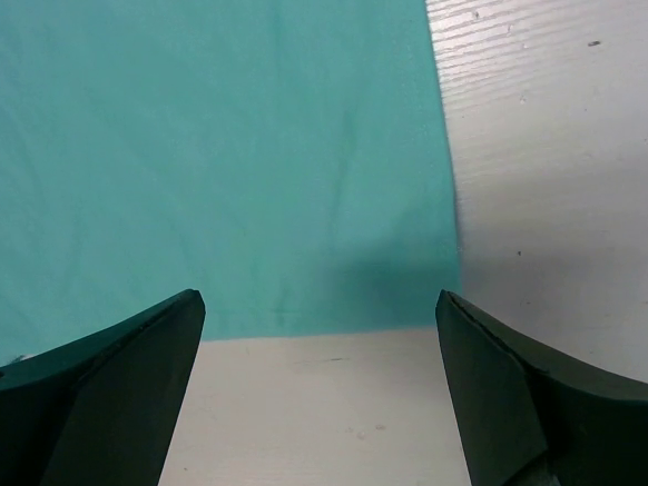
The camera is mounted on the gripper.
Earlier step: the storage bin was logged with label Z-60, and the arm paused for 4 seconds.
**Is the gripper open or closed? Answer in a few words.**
It is open

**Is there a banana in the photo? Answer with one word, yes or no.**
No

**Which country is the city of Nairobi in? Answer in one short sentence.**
Nairobi is in Kenya.

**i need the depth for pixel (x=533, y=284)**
Approximately 0.217 meters.

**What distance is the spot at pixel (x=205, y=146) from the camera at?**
Approximately 0.255 meters.

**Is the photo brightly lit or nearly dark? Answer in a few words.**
Fairly brightly lit

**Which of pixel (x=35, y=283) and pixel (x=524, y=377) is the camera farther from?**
Pixel (x=35, y=283).

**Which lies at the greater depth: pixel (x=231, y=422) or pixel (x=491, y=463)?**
Pixel (x=231, y=422).

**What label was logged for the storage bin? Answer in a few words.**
Z-60

